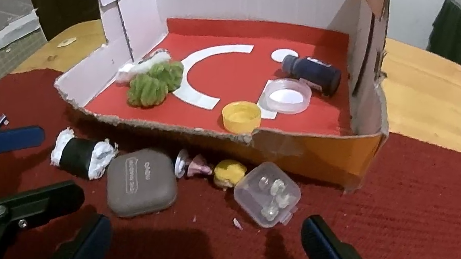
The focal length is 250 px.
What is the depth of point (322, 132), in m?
0.18
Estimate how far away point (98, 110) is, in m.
0.24
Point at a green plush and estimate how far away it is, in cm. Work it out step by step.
Position in the image: (147, 91)
Edge pixels: (129, 87), (166, 96)
Apparent size = √((166 − 129)² + (96 − 87)²) = 38 px
Real size ≈ 3.5 cm
Depth = focal length × real size ÷ apparent size = 250 × 3.5 ÷ 38 = 23.0 cm
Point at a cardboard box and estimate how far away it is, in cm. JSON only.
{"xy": [237, 5], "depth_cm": 28.2}
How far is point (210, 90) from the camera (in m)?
0.24
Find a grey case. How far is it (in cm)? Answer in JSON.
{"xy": [143, 182], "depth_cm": 15.5}
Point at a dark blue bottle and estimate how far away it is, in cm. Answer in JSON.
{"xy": [319, 73], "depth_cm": 20.4}
